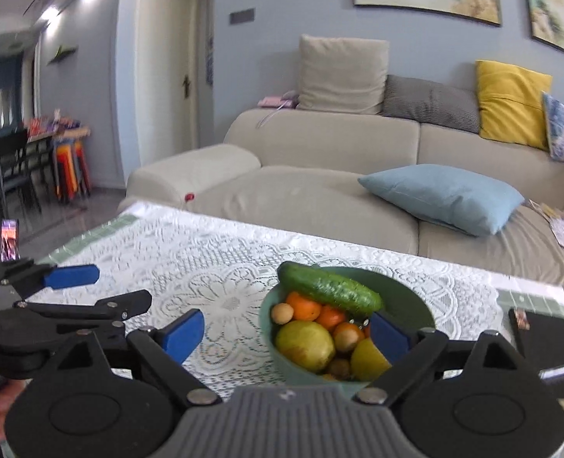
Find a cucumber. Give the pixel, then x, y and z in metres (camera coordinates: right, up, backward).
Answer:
(329, 288), at (0.054, -0.067, -0.322)

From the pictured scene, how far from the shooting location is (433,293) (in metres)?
0.455

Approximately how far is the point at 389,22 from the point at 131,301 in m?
1.614

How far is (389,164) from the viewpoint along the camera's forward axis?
3.970 feet

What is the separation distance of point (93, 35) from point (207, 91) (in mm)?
1433

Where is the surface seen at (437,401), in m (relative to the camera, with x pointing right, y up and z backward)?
(0.034, -0.037, -0.048)

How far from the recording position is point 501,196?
0.648 meters

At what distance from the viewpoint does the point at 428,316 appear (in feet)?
0.965

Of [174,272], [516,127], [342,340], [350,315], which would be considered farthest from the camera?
[516,127]

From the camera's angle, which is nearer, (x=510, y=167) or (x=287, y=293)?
(x=287, y=293)

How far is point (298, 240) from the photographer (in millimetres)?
648

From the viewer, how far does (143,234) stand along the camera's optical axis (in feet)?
2.216

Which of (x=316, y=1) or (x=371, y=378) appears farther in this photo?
(x=316, y=1)

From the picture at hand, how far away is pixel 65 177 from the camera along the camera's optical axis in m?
2.136

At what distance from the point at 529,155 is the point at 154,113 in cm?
295.7

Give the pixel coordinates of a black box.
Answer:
[546,341]

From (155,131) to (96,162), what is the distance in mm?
671

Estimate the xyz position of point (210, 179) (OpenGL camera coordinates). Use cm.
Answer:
(-28.0, 19.5, -111.2)

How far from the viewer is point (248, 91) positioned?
1599mm

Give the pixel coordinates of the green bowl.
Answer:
(408, 299)
